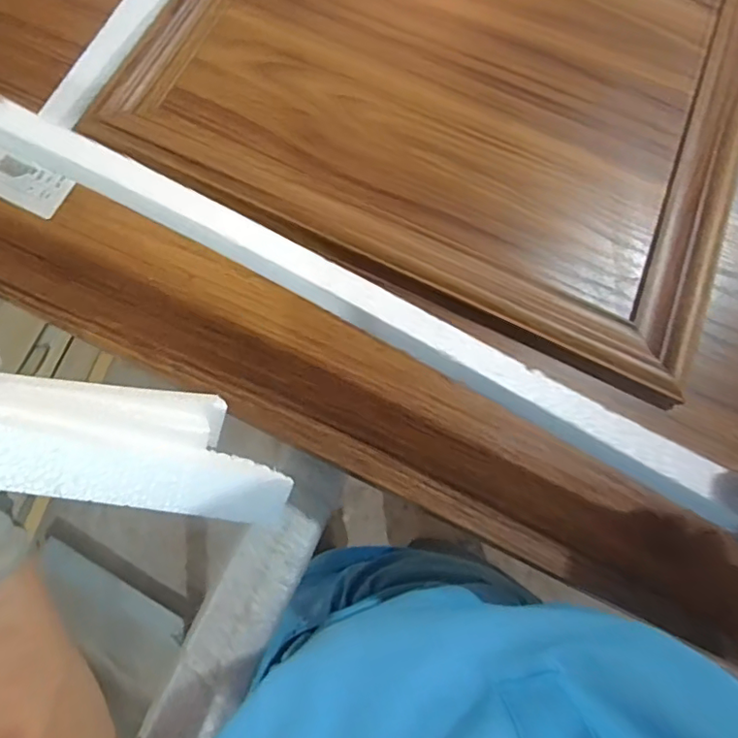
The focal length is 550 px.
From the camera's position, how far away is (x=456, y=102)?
0.50 m

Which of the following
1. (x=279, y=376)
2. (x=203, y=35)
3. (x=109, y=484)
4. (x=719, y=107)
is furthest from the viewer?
(x=719, y=107)

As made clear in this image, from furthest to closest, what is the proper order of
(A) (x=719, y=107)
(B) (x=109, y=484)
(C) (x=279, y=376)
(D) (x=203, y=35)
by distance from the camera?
(A) (x=719, y=107), (D) (x=203, y=35), (C) (x=279, y=376), (B) (x=109, y=484)

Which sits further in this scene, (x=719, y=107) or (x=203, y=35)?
(x=719, y=107)

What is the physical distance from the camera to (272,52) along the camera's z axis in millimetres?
464

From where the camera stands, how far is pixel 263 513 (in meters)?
0.32

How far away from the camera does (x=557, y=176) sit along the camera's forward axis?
19.47 inches

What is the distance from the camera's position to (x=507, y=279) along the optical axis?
46.1 cm

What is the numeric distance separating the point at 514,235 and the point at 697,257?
0.15m

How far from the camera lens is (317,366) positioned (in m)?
0.42

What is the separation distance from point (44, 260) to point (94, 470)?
0.22 meters

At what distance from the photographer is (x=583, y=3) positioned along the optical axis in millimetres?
551

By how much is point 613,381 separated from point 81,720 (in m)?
0.42

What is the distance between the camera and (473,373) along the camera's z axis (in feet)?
1.18

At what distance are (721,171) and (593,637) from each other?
40.6cm

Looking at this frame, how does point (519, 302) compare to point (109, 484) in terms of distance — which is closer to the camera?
point (109, 484)

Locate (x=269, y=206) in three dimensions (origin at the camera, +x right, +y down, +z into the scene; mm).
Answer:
(-83, -133, 426)

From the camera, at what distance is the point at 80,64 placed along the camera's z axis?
15.95 inches

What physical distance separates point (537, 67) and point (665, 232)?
195 mm

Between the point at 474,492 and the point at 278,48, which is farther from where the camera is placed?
the point at 278,48

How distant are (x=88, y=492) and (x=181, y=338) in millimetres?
155

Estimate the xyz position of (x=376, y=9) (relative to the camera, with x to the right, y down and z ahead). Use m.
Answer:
(0.007, -0.350, 0.499)

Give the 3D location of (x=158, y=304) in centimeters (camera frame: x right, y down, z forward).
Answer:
(-16.5, -5.1, 40.3)
